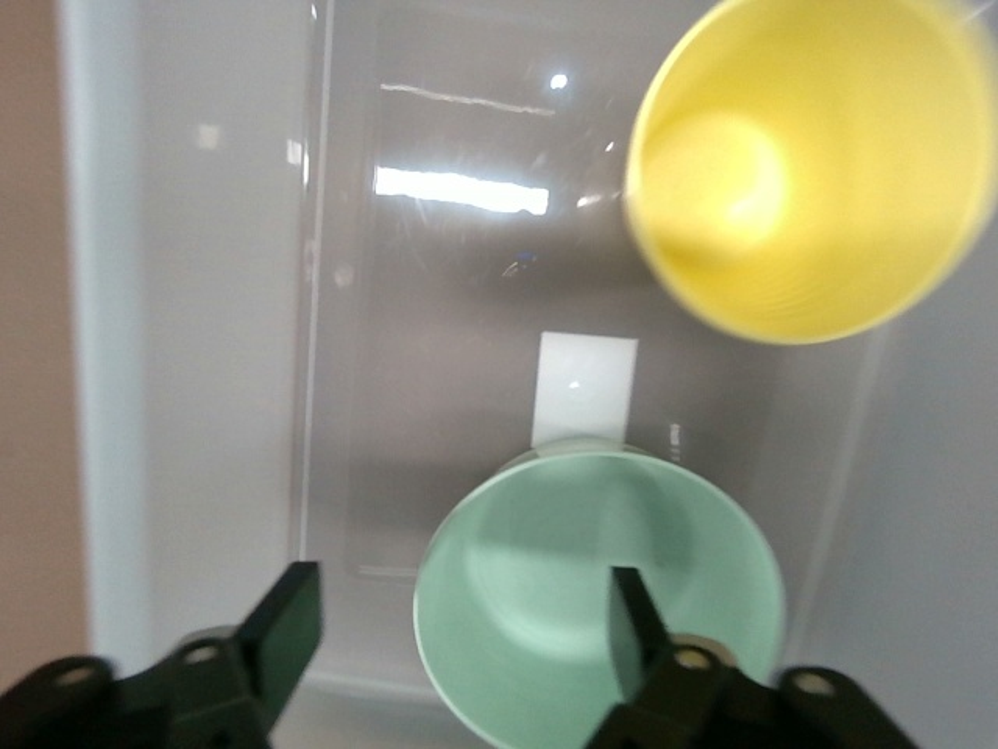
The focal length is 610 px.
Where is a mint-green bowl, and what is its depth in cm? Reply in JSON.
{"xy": [515, 573], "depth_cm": 24.8}
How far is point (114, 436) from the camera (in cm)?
24.1
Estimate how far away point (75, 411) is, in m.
0.240
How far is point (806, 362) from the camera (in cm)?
22.2
